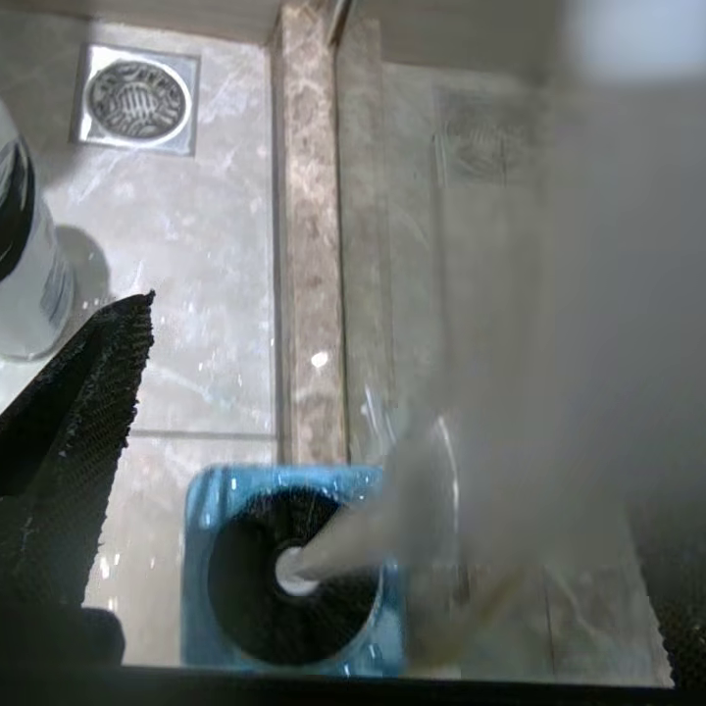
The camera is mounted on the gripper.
depth to the blue holder - 29.6 cm
width of the round floor drain at <135, 91> in scene - 8.1 cm
camera range to the round floor drain at <135, 91> - 54.3 cm
the round floor drain at <135, 91> ↔ the blue holder at <227, 486> distance - 39.7 cm
